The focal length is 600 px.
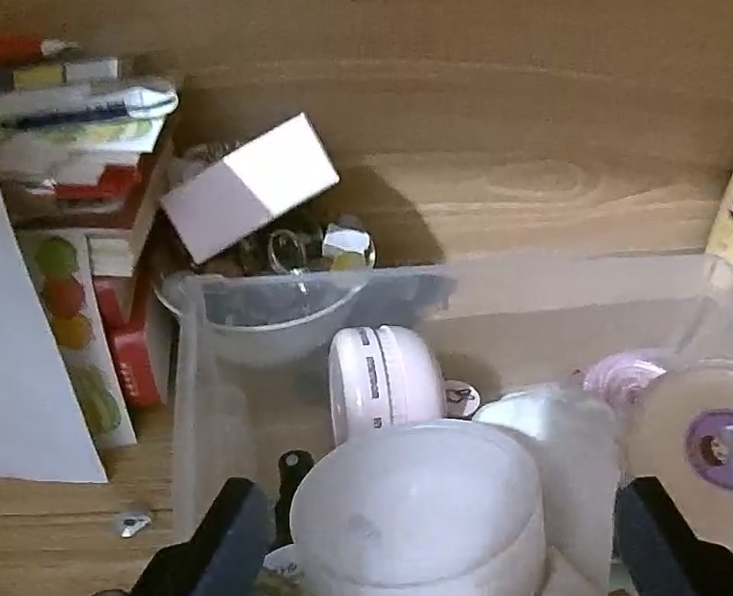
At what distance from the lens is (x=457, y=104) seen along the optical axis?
31.4 centimetres

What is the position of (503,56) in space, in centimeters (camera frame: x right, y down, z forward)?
(7.2, -13.3, 30.0)

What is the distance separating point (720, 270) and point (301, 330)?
20.9 cm

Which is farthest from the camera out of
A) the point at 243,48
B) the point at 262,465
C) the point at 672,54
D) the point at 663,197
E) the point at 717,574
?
the point at 663,197

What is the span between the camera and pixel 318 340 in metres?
0.251

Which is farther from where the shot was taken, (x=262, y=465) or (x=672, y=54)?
(x=672, y=54)

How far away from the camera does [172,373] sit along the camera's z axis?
285mm

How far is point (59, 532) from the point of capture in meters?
0.214

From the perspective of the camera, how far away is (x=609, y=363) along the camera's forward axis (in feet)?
0.829

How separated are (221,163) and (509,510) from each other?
0.177 meters

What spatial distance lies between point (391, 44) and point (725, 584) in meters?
0.283

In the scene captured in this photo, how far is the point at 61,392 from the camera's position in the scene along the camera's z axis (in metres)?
0.206

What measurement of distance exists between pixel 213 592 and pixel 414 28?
0.908ft

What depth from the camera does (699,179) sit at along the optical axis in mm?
369

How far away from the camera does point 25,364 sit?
195 mm

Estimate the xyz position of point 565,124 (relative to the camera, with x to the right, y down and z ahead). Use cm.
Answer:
(11.7, -10.5, 33.1)

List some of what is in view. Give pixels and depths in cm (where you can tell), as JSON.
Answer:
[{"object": "frosted white round container", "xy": [414, 540], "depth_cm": 12.8}, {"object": "white box", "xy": [250, 183], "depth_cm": 24.2}, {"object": "clear plastic bin", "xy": [444, 282]}]

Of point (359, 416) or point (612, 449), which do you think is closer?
point (612, 449)
